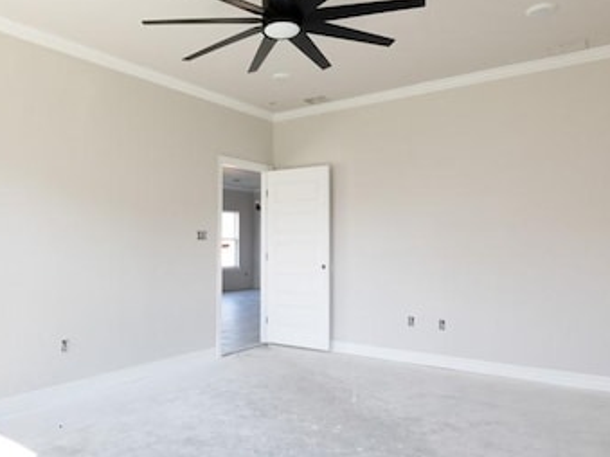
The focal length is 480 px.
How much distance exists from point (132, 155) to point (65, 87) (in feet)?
2.73

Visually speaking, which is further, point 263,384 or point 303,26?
point 263,384

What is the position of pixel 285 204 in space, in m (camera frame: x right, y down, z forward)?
(-0.27, -0.30, 5.93)

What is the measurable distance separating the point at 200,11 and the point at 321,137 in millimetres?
2742

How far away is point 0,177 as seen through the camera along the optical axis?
3.45 metres

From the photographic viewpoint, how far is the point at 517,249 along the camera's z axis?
477 centimetres

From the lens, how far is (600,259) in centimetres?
441

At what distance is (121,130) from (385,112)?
114 inches

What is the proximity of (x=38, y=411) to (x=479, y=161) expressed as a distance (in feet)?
15.0

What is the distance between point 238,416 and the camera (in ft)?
11.5

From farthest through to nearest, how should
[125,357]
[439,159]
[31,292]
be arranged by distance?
[439,159], [125,357], [31,292]

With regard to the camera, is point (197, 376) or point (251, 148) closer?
point (197, 376)

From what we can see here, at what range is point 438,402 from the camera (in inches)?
156

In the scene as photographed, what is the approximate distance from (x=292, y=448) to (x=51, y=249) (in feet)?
8.10

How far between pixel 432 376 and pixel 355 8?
353 centimetres

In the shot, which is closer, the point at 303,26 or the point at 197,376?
the point at 303,26

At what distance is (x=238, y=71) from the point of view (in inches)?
181

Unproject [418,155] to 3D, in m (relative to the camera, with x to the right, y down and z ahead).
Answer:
(1.20, -0.79, 5.28)

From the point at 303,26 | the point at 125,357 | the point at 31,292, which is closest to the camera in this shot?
the point at 303,26

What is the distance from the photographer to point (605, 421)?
3.62 metres

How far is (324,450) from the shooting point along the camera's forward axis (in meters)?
2.98

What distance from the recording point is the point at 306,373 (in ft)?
15.6

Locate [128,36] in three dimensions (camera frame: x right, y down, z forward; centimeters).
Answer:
(-146, -157, 379)
